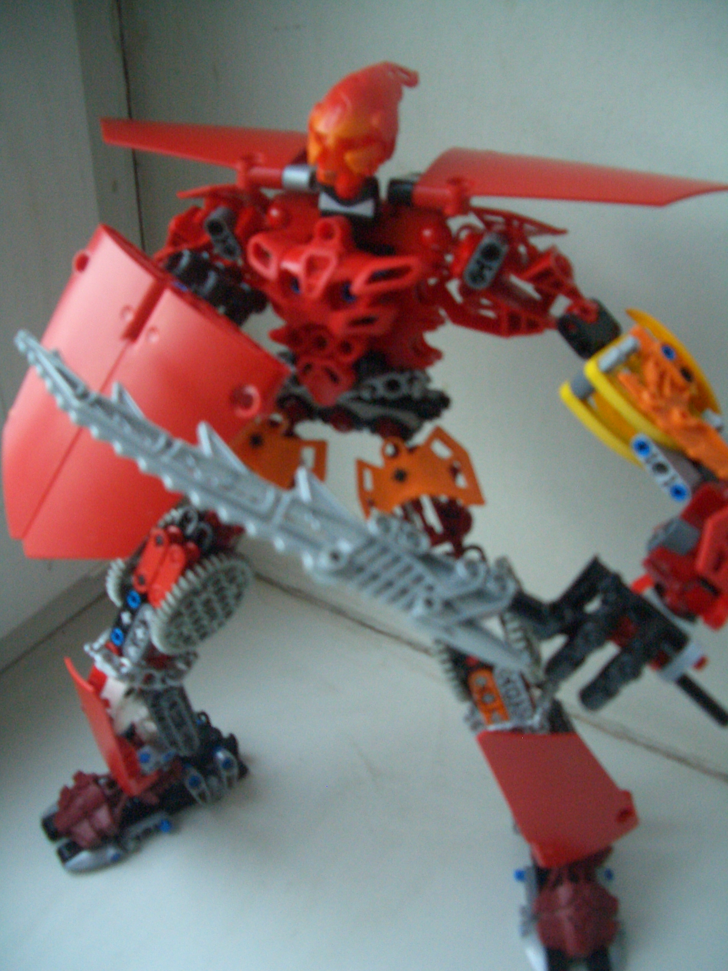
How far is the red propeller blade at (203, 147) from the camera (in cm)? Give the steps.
Edge pixels: (103, 136), (305, 151)
True size ≈ 6.6 cm
Size in the image = √((305 − 103)² + (151 − 136)²) = 203 px
Focal length ≈ 980 px
Depth = focal length × true size ÷ size in the image = 980 × 6.6 ÷ 203 = 31.9 cm
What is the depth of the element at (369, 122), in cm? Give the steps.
Edge pixels: (387, 61), (338, 198)
True size ≈ 4.1 cm
Size in the image = √((387 − 338)² + (198 − 61)²) = 145 px
Depth = focal length × true size ÷ size in the image = 980 × 4.1 ÷ 145 = 27.7 cm
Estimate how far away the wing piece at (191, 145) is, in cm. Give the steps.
Edge pixels: (102, 137), (304, 152)
True size ≈ 6.6 cm
Size in the image = √((304 − 102)² + (152 − 137)²) = 203 px
Depth = focal length × true size ÷ size in the image = 980 × 6.6 ÷ 203 = 31.9 cm
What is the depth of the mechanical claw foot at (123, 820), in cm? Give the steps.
Edge pixels: (49, 840), (235, 738)
True size ≈ 7.6 cm
Size in the image = √((235 − 49)² + (840 − 738)²) = 212 px
Depth = focal length × true size ÷ size in the image = 980 × 7.6 ÷ 212 = 35.1 cm
